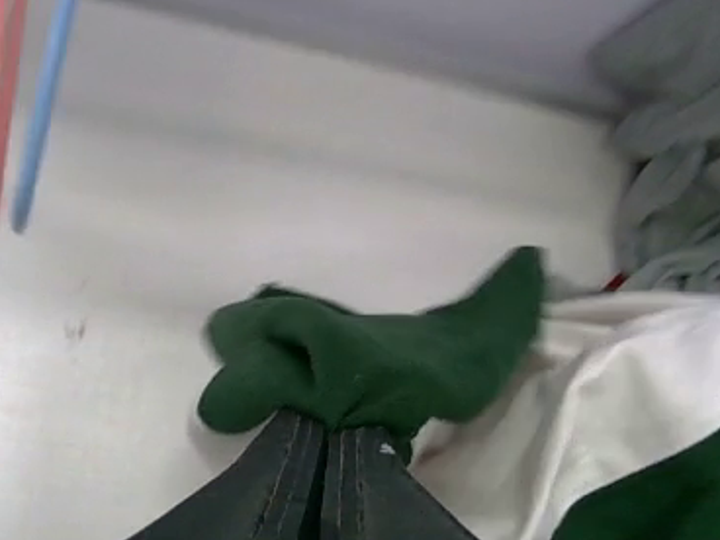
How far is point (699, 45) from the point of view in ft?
2.125

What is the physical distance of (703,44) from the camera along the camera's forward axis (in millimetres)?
646

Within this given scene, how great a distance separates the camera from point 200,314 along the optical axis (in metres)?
0.559

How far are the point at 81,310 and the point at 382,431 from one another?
44.8 cm

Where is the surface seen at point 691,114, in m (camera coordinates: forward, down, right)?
(0.654, -0.130, 0.279)

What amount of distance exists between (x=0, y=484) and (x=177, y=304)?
0.554 feet

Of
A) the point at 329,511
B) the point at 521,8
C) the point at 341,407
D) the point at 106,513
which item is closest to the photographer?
the point at 329,511

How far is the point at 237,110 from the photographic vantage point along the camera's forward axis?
645mm

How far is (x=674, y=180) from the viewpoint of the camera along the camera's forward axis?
26.89 inches

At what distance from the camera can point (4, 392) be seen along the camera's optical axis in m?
0.492

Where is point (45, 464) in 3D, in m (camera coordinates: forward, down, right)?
(0.481, 0.126, -0.202)

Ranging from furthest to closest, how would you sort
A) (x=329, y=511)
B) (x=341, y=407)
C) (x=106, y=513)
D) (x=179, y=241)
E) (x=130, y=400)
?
1. (x=179, y=241)
2. (x=130, y=400)
3. (x=106, y=513)
4. (x=341, y=407)
5. (x=329, y=511)

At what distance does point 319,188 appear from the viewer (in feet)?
2.095

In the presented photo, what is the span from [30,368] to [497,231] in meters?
0.397

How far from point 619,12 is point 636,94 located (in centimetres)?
8.4

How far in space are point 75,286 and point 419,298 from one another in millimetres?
264

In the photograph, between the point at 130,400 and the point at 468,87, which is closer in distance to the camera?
the point at 130,400

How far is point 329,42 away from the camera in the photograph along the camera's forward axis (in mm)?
712

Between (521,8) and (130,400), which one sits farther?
(521,8)

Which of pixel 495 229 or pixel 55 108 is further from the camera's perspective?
pixel 495 229

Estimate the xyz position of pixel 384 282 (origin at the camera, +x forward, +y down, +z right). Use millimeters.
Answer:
(621, 11, 20)

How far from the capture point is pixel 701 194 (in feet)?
2.284

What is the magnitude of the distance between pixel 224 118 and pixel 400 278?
0.195m
